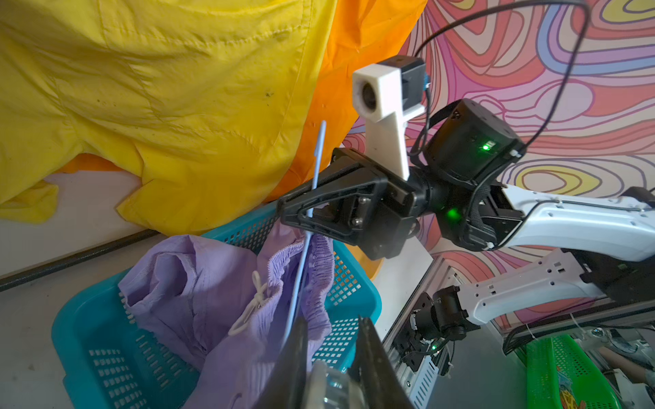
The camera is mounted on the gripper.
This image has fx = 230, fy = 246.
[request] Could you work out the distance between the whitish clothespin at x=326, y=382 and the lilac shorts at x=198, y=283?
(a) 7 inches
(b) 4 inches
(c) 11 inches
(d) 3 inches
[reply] (c)
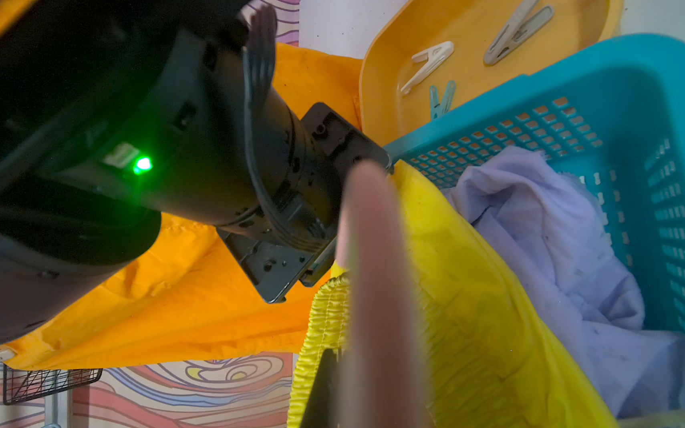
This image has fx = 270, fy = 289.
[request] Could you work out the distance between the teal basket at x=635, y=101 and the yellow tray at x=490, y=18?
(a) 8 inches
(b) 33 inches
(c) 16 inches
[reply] (a)
